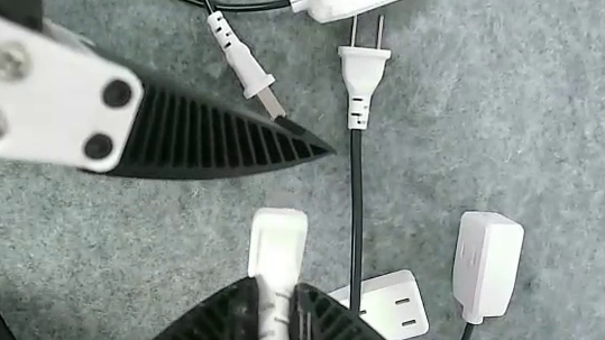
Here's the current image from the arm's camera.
Someone facing the camera is told to glance toward the plug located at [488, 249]. With 12 o'clock straight ahead, should they glance nearer 9 o'clock or 3 o'clock? 9 o'clock
If the image were wrongly displayed as its mirror image, which way would one look from the white connector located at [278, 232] to find the plug, right or left? left
Applying a synthetic depth-of-field filter focused right near the lens, which would lose more detail, the plug or the white connector? the plug
If a depth image from this camera shows near things brighter, would the plug appear darker than the white connector? yes
